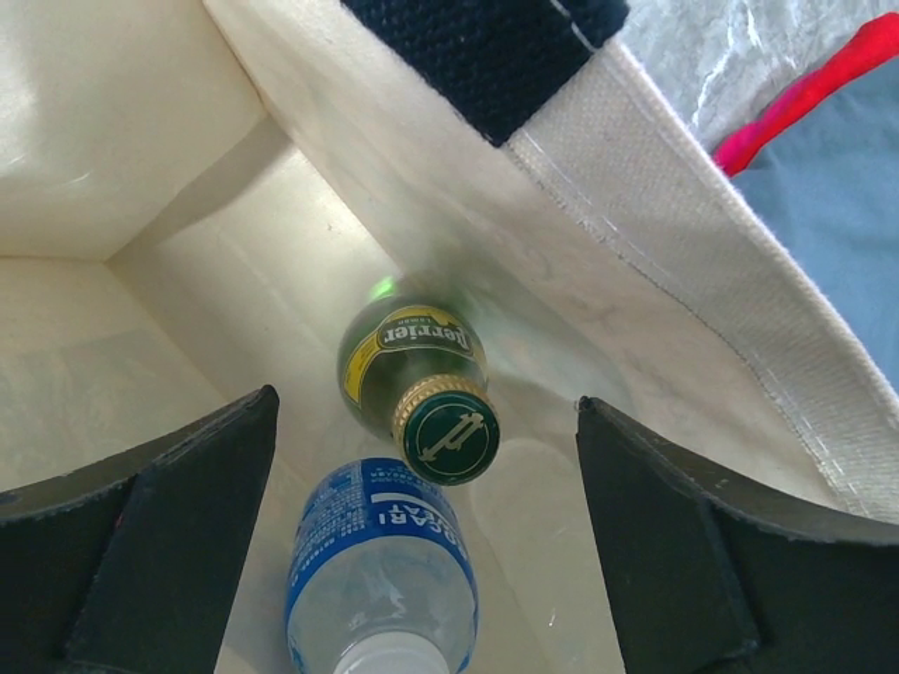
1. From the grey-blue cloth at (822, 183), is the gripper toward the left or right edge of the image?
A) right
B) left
B
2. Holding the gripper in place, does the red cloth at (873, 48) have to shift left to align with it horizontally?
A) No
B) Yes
B
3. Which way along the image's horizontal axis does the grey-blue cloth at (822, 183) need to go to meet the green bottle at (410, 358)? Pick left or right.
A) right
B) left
B
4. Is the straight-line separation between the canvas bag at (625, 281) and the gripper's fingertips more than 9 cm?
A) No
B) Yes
A
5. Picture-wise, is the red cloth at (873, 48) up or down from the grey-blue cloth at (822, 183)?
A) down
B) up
B
